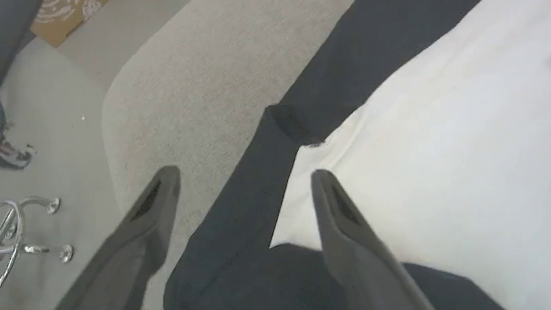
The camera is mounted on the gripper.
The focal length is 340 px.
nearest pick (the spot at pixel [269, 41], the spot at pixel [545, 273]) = spot at pixel [545, 273]
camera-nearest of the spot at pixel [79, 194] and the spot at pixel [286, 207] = spot at pixel [286, 207]
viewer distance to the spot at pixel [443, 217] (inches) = 6
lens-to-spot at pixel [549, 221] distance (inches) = 6
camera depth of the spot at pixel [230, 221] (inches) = 8
